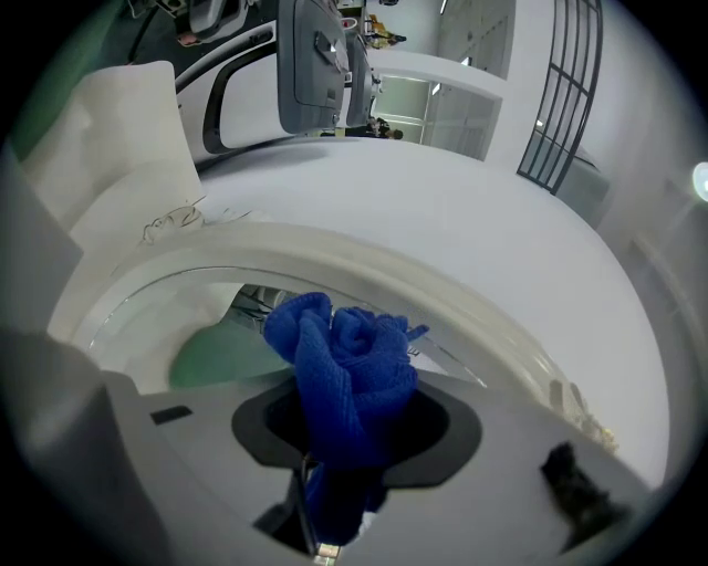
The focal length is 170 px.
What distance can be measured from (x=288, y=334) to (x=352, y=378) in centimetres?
4.4

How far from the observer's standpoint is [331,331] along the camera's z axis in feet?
0.307

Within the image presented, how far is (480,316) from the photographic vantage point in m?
0.106

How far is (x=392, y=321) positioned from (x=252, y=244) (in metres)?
0.152

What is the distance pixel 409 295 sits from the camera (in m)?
0.121

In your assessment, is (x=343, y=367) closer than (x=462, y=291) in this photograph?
Yes

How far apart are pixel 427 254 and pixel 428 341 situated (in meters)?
0.127

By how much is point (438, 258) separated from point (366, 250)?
0.385ft

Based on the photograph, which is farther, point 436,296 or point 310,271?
point 310,271

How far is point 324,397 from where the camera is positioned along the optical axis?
6.2 cm

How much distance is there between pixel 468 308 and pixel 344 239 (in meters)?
0.123

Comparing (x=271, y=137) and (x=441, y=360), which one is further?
(x=271, y=137)

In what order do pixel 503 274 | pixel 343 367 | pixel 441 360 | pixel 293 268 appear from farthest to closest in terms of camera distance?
pixel 503 274
pixel 293 268
pixel 441 360
pixel 343 367

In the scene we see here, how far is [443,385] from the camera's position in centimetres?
7.1

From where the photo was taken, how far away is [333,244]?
6.01 inches

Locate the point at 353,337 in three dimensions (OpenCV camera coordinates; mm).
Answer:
(-1, 31, 91)

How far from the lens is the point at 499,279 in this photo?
0.189 m

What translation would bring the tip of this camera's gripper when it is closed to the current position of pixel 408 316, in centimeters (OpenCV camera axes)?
(4.9, -2.6, 2.1)

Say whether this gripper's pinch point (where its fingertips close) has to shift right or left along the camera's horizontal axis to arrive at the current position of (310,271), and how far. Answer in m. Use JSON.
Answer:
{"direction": "left", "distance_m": 0.036}

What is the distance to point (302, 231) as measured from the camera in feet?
0.541

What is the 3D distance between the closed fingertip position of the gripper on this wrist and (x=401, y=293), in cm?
6.3

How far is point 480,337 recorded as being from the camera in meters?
0.097

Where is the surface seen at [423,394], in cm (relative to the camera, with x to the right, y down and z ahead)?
(3.1, 5.2, 6.7)

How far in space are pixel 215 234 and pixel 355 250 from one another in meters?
0.170

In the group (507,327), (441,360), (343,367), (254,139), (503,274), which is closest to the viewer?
(343,367)

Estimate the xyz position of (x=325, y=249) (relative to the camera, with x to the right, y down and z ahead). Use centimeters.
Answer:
(-2.7, -3.0, 14.8)

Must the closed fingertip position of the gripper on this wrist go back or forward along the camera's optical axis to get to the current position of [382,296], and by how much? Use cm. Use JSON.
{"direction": "forward", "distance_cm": 2.7}
